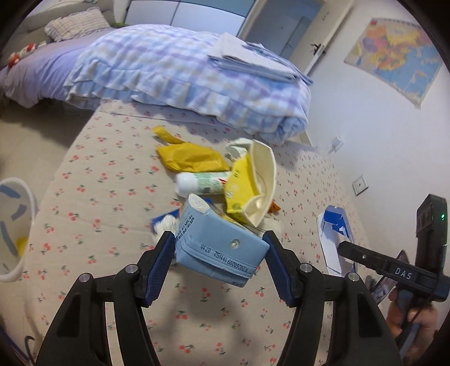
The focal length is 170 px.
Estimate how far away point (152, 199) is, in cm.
24.2
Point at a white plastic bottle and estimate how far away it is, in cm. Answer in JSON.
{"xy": [199, 183], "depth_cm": 25.1}
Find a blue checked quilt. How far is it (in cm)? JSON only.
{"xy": [150, 64], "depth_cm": 29.9}
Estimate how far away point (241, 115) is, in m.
0.361
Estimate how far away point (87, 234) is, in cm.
17.2
